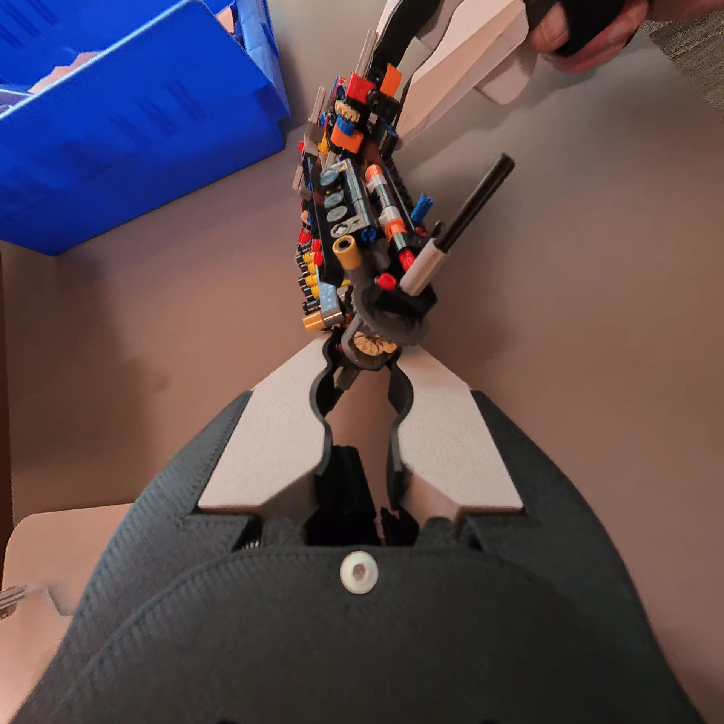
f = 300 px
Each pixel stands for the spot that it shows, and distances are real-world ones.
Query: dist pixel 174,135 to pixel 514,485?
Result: 29.6 cm.
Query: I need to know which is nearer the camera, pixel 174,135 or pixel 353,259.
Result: Pixel 353,259.
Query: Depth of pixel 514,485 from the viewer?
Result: 6.7 cm.
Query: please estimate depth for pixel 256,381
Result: 22.4 cm.
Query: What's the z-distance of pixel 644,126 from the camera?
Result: 18.6 cm.
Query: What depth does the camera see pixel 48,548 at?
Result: 23.8 cm.
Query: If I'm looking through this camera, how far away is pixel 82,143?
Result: 20.9 cm.
